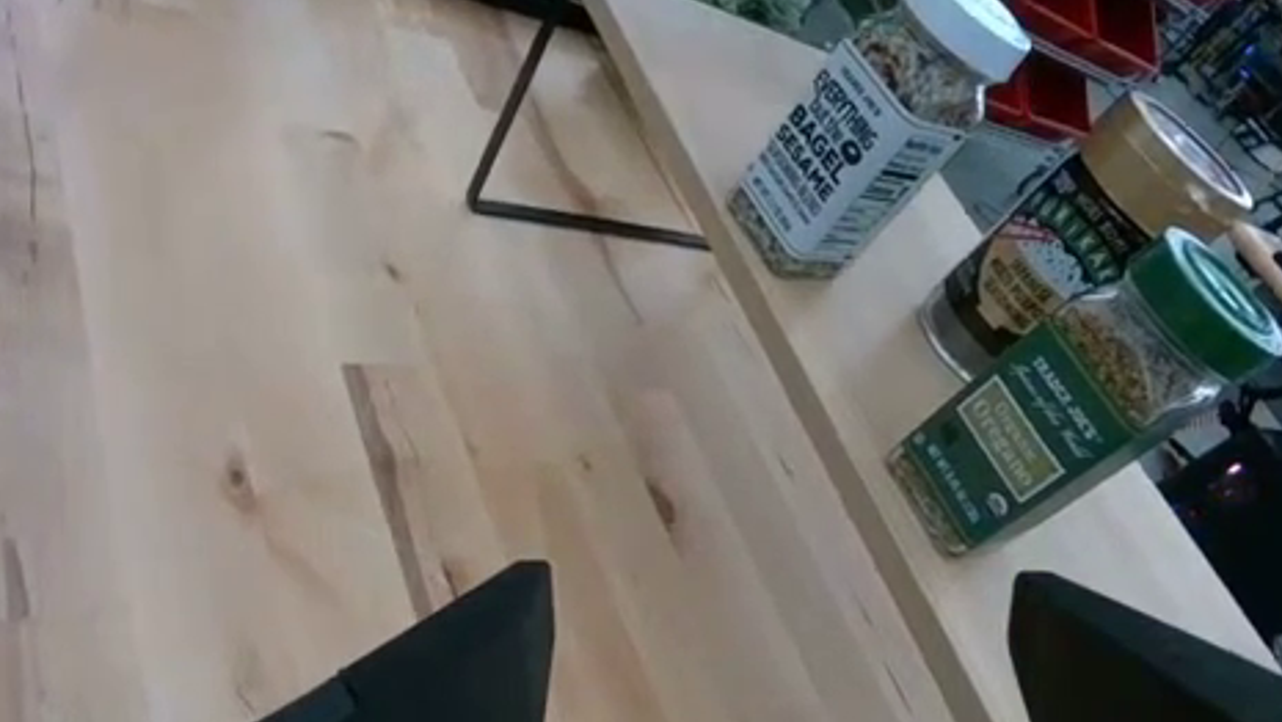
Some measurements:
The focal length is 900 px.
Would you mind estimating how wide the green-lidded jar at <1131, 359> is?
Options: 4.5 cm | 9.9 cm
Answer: 4.5 cm
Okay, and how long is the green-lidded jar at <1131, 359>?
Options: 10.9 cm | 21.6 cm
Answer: 10.9 cm
